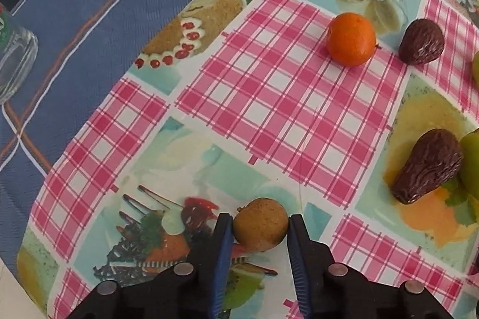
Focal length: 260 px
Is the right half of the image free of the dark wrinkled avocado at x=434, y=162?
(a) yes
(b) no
b
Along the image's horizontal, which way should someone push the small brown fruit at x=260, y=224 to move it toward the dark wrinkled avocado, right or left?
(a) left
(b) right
b
